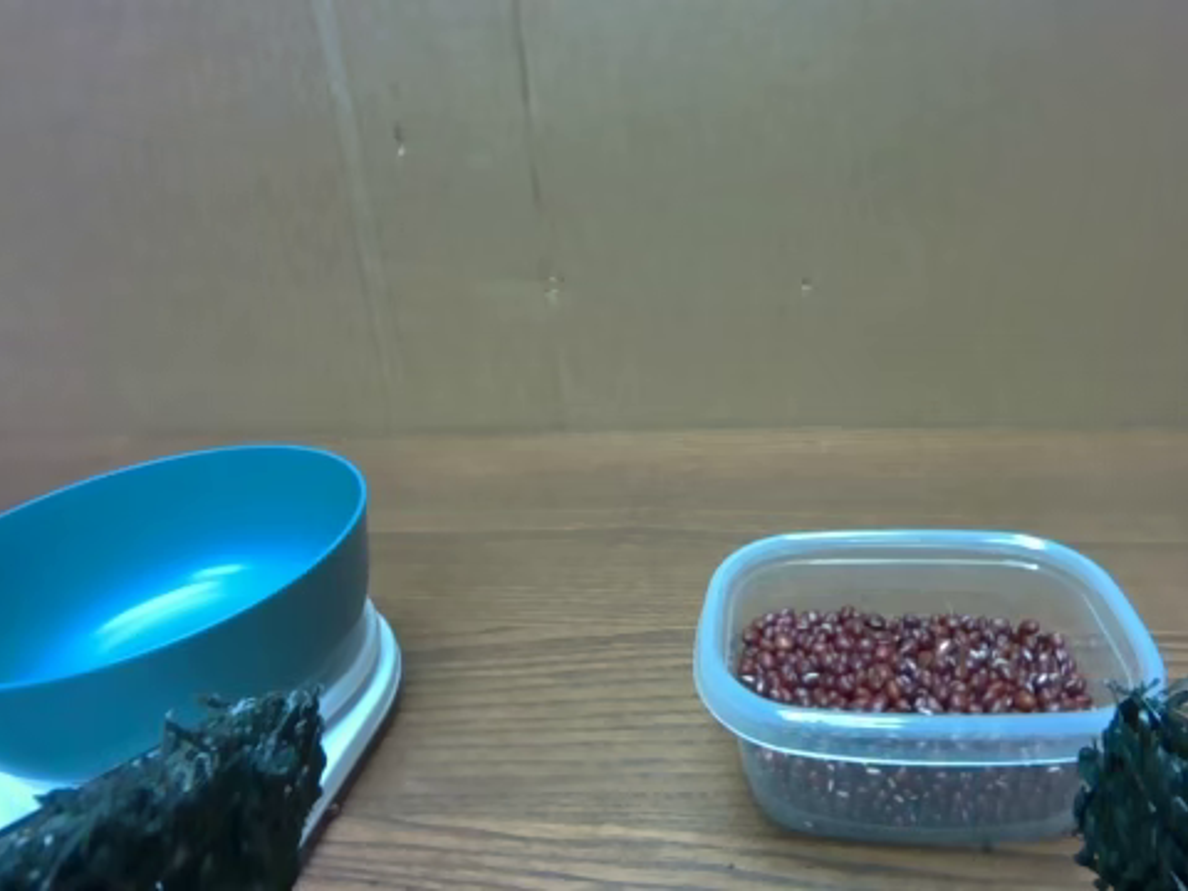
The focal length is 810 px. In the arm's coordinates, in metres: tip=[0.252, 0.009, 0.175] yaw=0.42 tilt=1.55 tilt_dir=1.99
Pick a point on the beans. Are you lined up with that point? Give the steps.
Beans: pixel (909, 662)
Where the gripper would land if it went straight down: below the picture
Error right in the picture ≈ 0.068 m
Error up in the picture ≈ 0.172 m
Picture right, in the arm's axes = (cos(yaw), sin(yaw)) = (cos(0.42), sin(0.42)) = (0.913, 0.408)
Picture up, in the arm's axes = (-sin(yaw), cos(yaw)) = (-0.408, 0.913)
Move = error right · picture right + error up · picture up = 0.068 · (0.913, 0.408) + 0.172 · (-0.408, 0.913) = (-0.008, 0.185) m
Target = tip + move = (0.252, 0.009) + (-0.008, 0.185) = (0.244, 0.194) m
Distance to move = √((-0.008)² + 0.185²) = 0.185 m
Lined up (within 0.02 m)? 0.185 ≥ 0.02, so no
